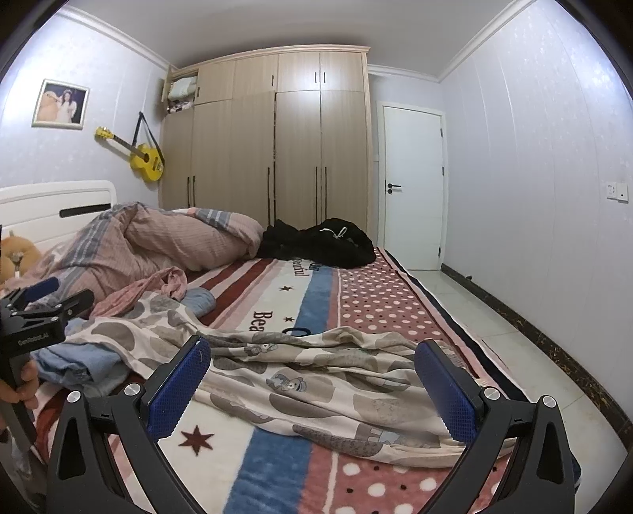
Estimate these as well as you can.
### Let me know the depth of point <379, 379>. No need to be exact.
Roughly 339 millimeters

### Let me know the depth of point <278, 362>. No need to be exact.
Roughly 409 millimeters

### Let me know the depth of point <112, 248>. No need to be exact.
Roughly 635 millimeters

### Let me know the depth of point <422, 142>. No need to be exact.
Roughly 2372 millimeters

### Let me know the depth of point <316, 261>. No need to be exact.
Roughly 1139 millimeters

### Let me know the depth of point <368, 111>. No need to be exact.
Roughly 1849 millimeters

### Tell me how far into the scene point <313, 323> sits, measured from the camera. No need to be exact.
Roughly 585 millimeters

